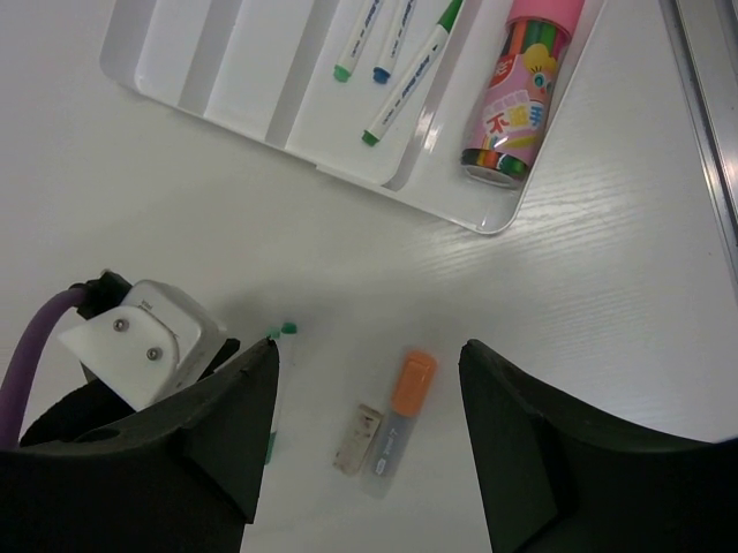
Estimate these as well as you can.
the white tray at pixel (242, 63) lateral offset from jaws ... 10.1 centimeters left
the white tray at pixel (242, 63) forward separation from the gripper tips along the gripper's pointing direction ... 28.6 centimeters
